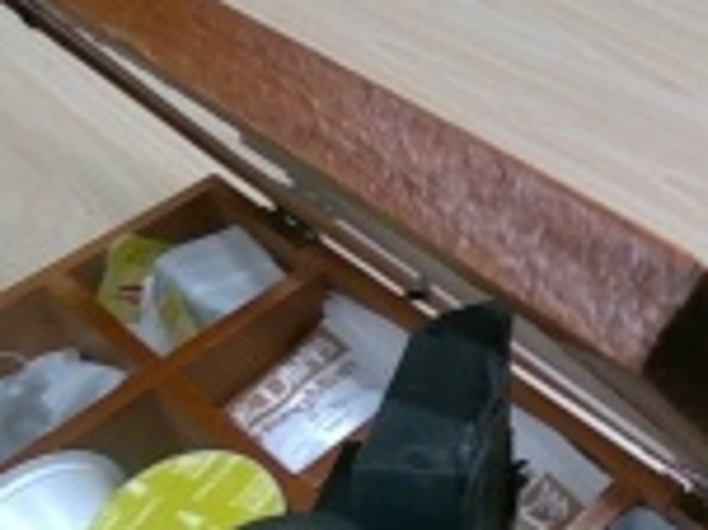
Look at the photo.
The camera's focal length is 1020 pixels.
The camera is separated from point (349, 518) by 73 mm.
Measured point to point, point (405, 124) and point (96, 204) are 387 mm apart.
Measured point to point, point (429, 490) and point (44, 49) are 530 mm apart.
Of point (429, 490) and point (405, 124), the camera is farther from point (405, 124).
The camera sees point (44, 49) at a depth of 562 mm.
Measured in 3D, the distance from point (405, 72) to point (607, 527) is 308 mm.
